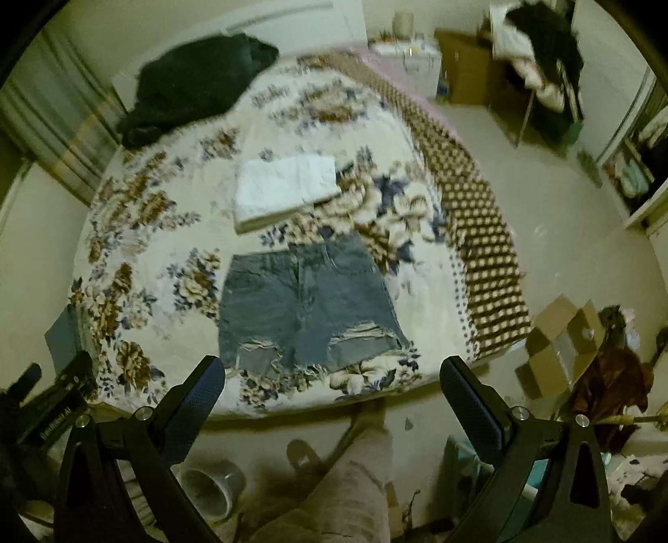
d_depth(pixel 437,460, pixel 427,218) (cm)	18.8
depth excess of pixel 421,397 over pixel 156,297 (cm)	25.8
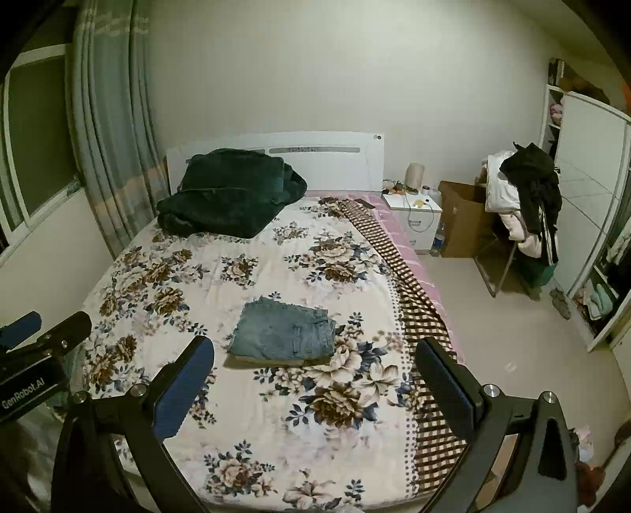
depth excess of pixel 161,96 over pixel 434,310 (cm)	51.2
